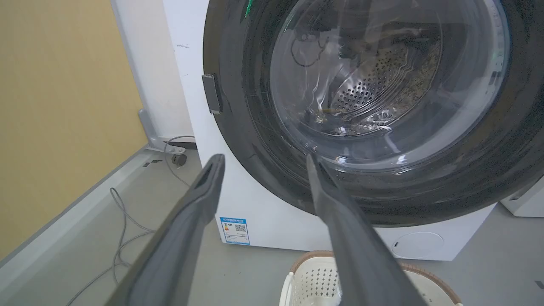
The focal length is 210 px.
(1) Depth of the door @ [488, 169] from the viewer? Report lengths in millimetres. Return JSON.
Solution: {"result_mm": 306}
(2) I'd like to know the distance between the door @ [488, 169] and the yellow wall @ [55, 106]. Report lengths in millimetres. Return JSON.
Solution: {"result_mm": 1069}
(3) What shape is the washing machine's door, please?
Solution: The washing machine's door is round.
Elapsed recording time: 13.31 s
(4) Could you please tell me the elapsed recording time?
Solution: 13.31 s
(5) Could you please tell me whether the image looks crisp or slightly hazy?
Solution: Slightly hazy
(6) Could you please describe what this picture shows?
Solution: Two dark gripper fingers point toward a white front-loading washing machine with a dark-rimmed round door, with a light-coloured basket on the grey floor in front of it.
